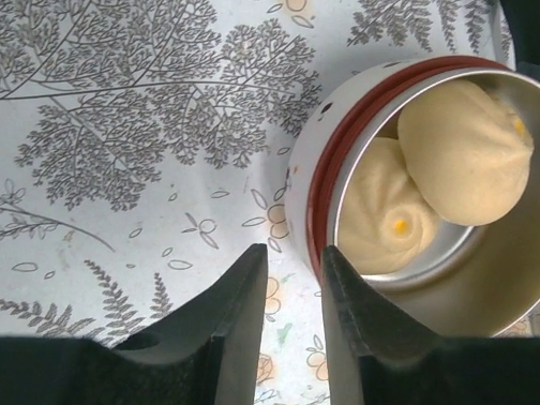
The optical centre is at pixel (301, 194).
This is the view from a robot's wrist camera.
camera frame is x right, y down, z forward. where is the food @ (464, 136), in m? (0.057, -0.020, 0.162)
